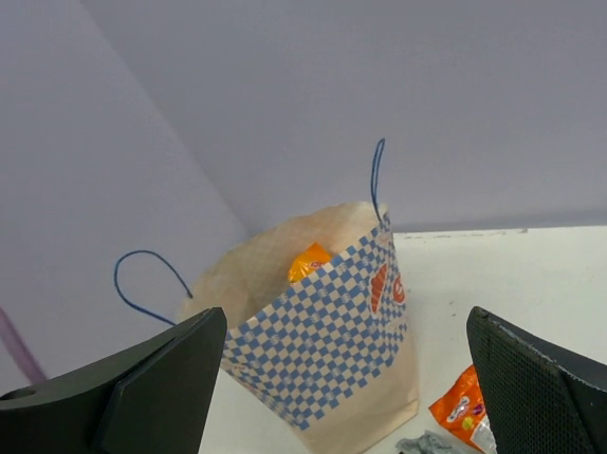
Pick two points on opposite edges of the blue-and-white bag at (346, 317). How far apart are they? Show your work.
Actual span: about 35.2 cm
Edge pixels: (278, 224), (416, 413)
Span in the image = sqrt((416 - 278)^2 + (413 - 224)^2) = 234 px
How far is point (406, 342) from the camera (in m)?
0.623
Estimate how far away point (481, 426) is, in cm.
51.4
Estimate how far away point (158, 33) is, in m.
0.774
